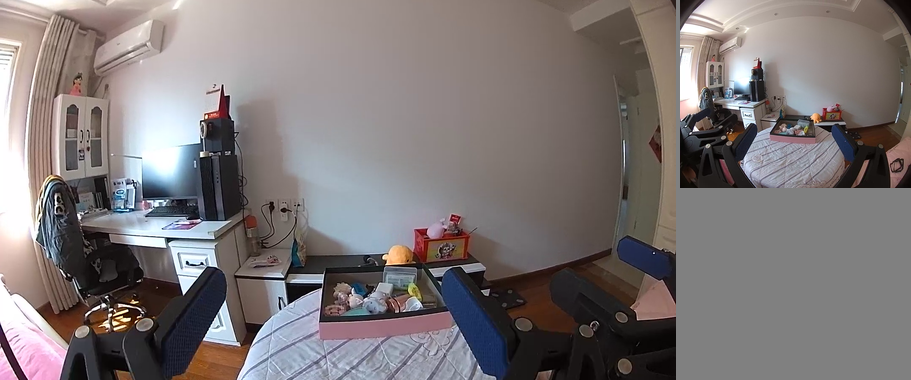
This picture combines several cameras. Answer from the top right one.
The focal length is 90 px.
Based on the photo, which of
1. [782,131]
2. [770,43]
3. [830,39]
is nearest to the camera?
[782,131]

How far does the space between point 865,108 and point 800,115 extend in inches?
59.42

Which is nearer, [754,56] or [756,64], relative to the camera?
[756,64]

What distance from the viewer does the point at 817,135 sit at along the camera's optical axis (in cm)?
56.9

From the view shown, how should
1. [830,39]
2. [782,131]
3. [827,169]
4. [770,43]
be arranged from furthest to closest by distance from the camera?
[770,43]
[830,39]
[782,131]
[827,169]

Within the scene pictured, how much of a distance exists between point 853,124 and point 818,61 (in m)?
1.564

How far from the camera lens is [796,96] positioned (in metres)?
1.711

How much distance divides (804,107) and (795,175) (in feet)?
4.856

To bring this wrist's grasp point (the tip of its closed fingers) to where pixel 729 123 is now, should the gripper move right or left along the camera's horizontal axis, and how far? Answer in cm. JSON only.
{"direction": "left", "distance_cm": 10.2}

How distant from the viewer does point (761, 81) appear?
1563 mm

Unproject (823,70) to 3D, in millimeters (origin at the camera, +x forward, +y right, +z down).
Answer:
(1559, 549, -538)

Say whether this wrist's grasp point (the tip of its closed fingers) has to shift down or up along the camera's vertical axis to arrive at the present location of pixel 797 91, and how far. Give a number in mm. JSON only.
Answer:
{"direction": "up", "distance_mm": 172}

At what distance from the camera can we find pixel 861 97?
1.508 m

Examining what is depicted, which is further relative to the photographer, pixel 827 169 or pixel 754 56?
pixel 754 56

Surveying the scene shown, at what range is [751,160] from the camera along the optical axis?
0.331m

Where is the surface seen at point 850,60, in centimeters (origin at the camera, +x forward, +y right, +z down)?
(142.9, 115.3, -78.7)

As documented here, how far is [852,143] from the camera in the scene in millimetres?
71

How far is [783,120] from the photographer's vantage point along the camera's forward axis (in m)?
0.736

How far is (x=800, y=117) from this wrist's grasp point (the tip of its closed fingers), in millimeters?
1565

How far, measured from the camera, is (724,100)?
162.6 cm

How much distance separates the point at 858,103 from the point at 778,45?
2093 millimetres

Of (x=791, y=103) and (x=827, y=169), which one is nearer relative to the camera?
(x=827, y=169)

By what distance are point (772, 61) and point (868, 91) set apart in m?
2.195

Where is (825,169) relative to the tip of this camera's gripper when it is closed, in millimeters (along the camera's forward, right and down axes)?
(153, 137, 275)

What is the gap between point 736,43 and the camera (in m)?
1.516

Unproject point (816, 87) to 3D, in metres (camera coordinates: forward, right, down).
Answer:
(1.631, 0.425, -0.207)

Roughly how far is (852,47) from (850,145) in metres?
2.102
